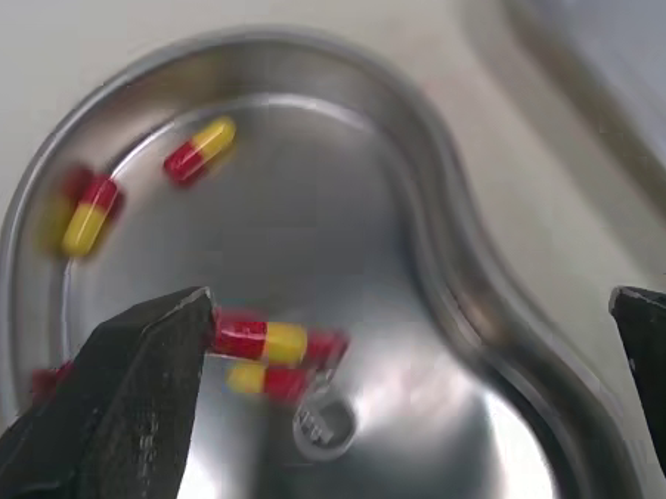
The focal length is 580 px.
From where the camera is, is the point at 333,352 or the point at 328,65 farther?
the point at 328,65

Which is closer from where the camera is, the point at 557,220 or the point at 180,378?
the point at 180,378

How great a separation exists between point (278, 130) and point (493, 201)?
66mm

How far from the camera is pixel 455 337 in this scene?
0.15 m

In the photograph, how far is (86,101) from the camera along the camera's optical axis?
15.1 cm

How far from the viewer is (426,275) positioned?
6.10 inches

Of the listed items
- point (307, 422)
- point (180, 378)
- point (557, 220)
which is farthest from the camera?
point (557, 220)

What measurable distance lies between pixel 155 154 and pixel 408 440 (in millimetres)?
103

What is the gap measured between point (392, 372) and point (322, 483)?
3.1cm

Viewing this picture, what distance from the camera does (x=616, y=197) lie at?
0.17 m

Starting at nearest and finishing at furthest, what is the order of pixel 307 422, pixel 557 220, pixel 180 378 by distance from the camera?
pixel 180 378
pixel 307 422
pixel 557 220

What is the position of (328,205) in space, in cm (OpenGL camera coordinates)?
(-0.1, 1.2, -16.3)

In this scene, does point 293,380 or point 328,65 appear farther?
point 328,65

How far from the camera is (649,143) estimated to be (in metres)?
0.15

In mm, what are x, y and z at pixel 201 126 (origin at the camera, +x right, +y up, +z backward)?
(-38, 35, -170)

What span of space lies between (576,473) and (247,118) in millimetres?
128

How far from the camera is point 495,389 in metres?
0.14

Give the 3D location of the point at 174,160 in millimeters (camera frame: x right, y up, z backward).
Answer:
(-43, 24, -162)

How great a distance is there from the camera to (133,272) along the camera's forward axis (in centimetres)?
15.5

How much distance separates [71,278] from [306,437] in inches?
2.84

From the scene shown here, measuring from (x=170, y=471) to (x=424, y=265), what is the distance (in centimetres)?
9.3

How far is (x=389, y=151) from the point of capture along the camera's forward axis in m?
0.17

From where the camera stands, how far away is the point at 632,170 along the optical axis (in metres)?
0.17
